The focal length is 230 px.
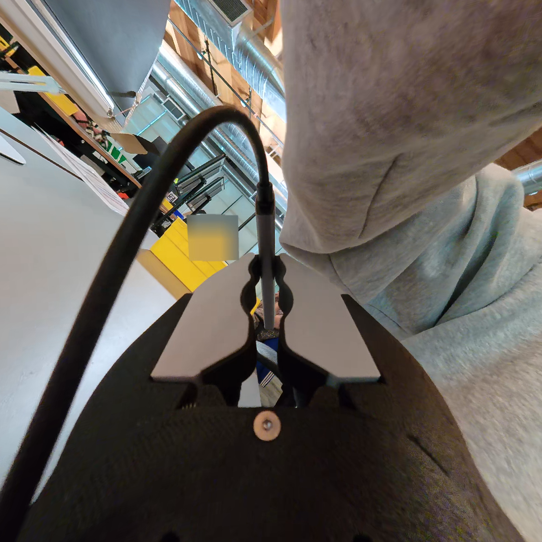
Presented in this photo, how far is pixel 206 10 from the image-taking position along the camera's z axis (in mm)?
2478

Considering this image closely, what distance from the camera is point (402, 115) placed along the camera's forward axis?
70mm

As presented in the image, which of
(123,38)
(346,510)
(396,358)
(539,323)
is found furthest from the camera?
(123,38)

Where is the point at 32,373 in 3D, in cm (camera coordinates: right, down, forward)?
(-12.4, 5.3, 11.8)

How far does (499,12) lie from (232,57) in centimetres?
371.3

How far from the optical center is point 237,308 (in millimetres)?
86

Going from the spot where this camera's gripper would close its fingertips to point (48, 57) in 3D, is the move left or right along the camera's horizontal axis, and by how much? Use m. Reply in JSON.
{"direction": "left", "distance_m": 0.239}

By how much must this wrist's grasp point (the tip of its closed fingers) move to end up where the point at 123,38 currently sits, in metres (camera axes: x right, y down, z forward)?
(-0.210, -0.323, 0.182)

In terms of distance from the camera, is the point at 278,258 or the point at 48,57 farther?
the point at 48,57

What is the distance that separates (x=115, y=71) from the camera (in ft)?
1.091

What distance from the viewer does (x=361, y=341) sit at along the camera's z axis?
0.241 feet

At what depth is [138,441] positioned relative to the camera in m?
0.047

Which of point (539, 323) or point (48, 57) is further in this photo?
point (48, 57)

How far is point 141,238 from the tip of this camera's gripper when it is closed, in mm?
98

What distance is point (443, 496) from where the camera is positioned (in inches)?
1.59

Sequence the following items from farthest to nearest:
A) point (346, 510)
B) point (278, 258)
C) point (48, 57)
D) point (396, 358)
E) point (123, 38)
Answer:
point (123, 38) → point (48, 57) → point (278, 258) → point (396, 358) → point (346, 510)

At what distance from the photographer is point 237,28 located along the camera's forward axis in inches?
96.43

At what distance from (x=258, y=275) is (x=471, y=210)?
218 millimetres

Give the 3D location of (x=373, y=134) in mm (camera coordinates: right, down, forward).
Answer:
(35, -47, 78)

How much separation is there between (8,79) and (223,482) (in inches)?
20.06

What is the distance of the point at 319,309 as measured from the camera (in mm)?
86

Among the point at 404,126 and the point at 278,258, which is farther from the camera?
the point at 278,258

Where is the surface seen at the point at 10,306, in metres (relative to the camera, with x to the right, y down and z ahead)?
(-0.158, 0.022, 0.138)

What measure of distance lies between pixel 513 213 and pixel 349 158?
241 millimetres

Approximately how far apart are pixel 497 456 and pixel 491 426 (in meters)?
0.020

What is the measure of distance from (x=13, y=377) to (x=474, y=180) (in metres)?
0.344

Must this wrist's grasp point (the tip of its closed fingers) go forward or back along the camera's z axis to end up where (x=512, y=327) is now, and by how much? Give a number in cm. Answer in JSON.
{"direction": "forward", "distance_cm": 7.8}
